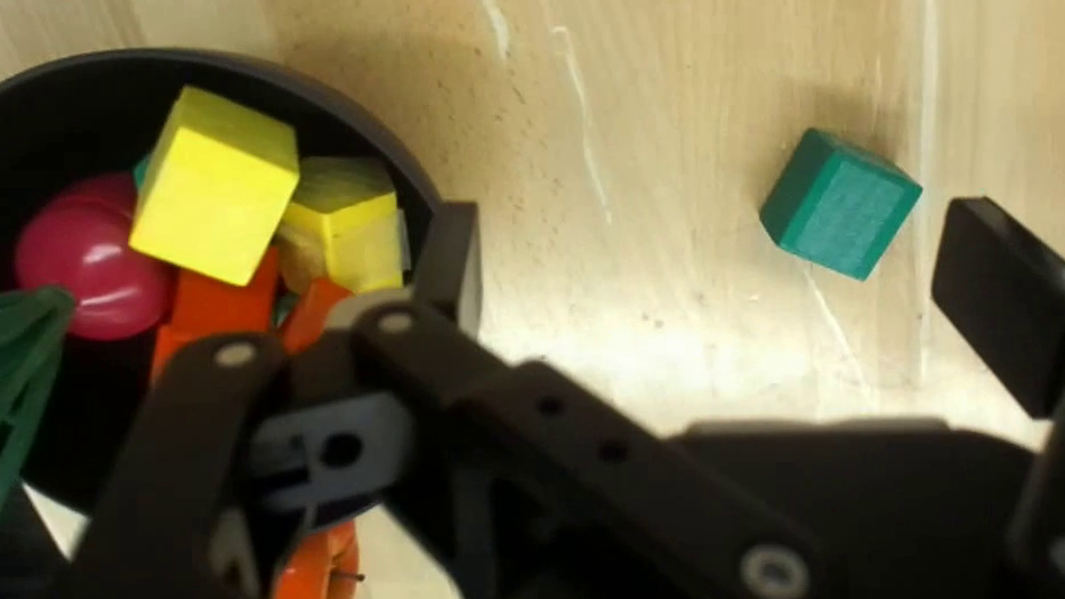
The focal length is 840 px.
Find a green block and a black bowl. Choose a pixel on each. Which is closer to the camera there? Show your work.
Green block: at (841, 201), depth ~ 29.1 cm
Black bowl: at (65, 121), depth ~ 26.3 cm
Comparison: 26.3 < 29.1
Answer: black bowl
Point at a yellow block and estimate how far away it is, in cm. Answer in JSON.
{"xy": [339, 216], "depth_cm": 26.6}
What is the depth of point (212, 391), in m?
0.098
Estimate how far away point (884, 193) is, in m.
0.291
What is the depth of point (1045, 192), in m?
0.324
